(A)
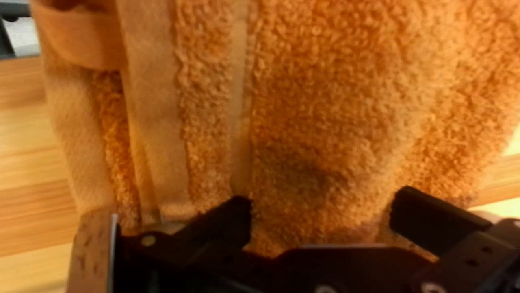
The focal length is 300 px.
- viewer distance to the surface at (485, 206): 162 millimeters.
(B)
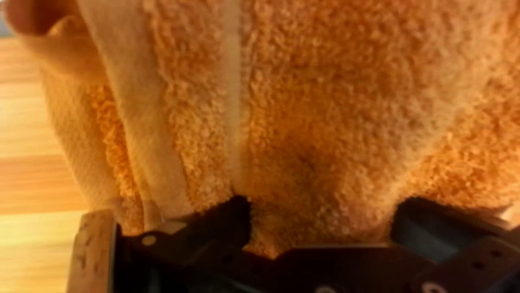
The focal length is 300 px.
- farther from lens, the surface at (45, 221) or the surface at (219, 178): The surface at (45, 221).
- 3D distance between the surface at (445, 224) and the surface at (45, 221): 164 millimeters.
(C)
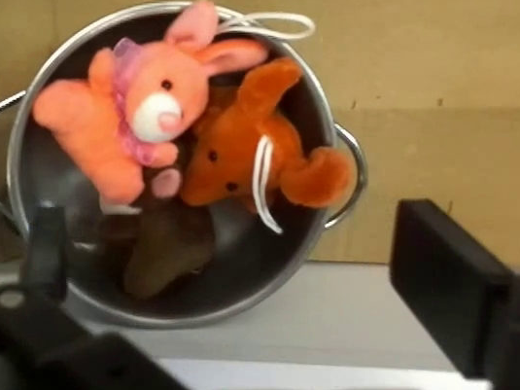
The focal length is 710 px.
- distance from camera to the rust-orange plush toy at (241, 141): 263 millimeters.
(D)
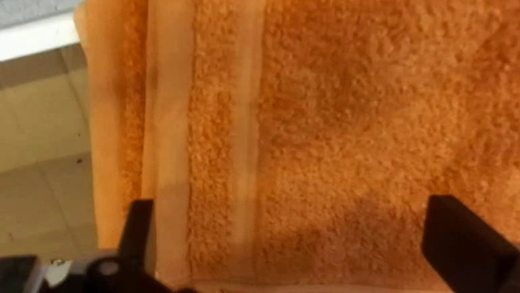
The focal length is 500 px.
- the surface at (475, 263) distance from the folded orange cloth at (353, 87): 72 millimeters.
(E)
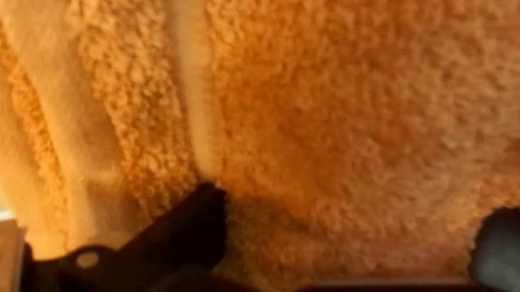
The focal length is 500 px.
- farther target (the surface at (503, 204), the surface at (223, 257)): The surface at (503, 204).
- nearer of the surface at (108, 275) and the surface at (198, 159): The surface at (108, 275).
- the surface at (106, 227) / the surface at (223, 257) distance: 54 millimeters.
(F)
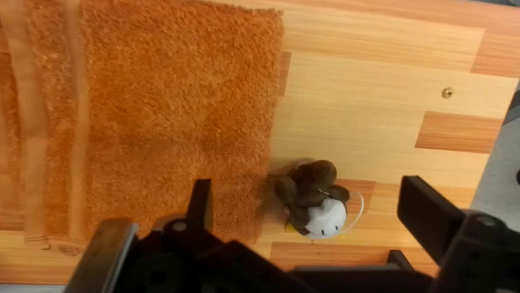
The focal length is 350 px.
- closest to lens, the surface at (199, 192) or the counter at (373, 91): The surface at (199, 192).
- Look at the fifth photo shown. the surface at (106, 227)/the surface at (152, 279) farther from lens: The surface at (106, 227).
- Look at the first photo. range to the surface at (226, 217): 114 millimeters.
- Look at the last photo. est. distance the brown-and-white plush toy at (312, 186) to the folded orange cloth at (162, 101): 117 millimeters.
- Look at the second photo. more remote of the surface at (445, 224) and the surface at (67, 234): The surface at (67, 234).
